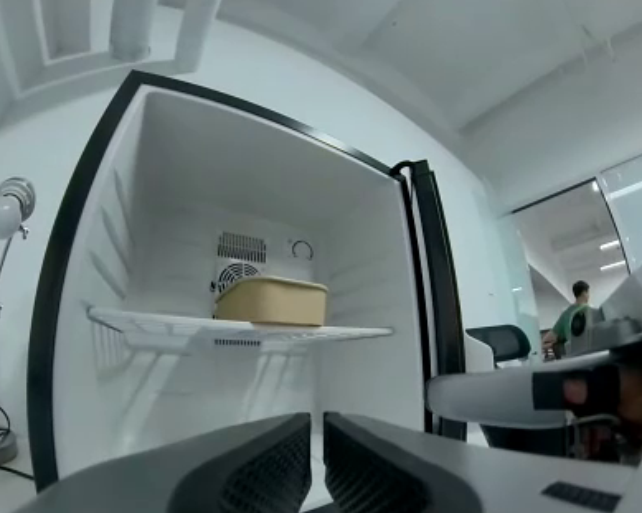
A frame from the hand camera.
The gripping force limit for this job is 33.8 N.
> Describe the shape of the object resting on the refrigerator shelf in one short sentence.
It is a rectangular box shape with rounded corners.
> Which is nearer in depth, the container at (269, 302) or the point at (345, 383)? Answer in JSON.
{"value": "container at (269, 302)"}
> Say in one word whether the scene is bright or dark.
Bright
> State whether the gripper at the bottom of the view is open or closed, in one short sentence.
The gripper is closed or very nearly closed.
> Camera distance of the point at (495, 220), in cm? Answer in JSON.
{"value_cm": 197.2}
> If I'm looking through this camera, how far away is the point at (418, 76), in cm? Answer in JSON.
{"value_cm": 205.7}
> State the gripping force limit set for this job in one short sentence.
The gripping force limit is 33.8 N.
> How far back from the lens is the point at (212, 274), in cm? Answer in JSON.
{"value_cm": 39.1}
